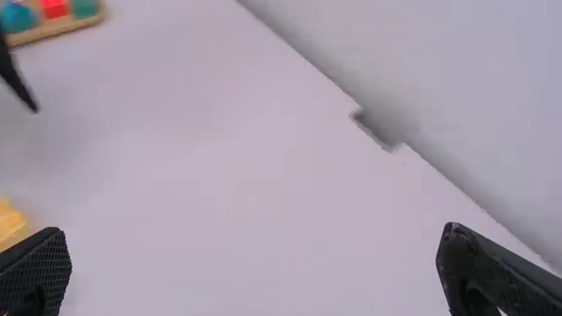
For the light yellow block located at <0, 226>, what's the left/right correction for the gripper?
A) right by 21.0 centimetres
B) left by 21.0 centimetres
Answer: B) left by 21.0 centimetres
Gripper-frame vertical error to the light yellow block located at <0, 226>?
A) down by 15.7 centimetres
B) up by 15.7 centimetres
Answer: A) down by 15.7 centimetres
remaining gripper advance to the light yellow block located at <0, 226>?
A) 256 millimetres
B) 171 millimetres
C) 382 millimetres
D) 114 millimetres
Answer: B) 171 millimetres
